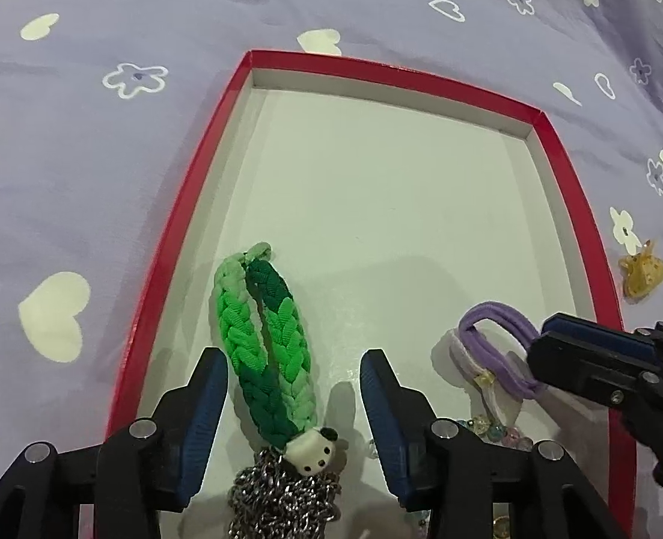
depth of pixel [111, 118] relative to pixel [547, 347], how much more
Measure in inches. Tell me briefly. Close to 2.2 inches.
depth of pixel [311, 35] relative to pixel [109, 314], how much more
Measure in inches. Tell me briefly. Close to 4.8 inches.
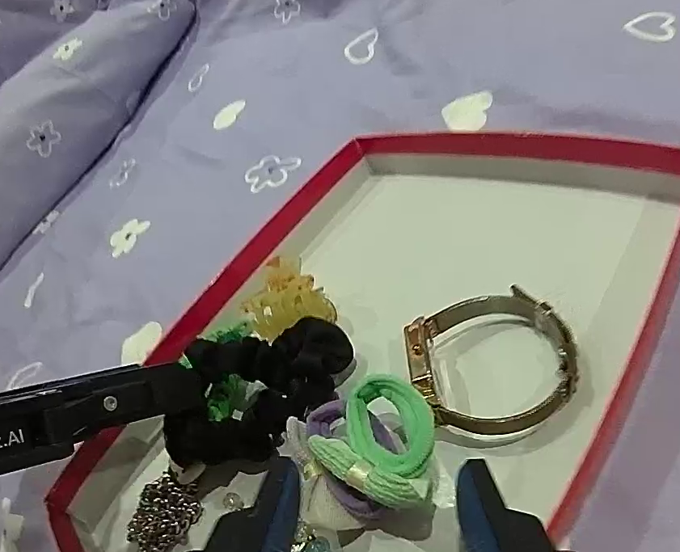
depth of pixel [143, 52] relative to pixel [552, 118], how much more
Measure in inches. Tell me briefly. Close to 13.3 inches.
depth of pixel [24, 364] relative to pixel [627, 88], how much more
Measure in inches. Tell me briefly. Close to 4.3 inches.
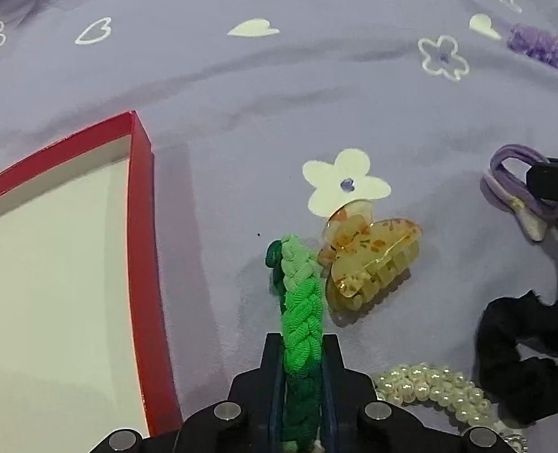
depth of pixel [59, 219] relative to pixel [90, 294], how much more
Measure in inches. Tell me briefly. Close to 1.0 inches.
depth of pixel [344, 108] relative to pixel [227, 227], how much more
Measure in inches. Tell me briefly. Close to 1.3 inches.
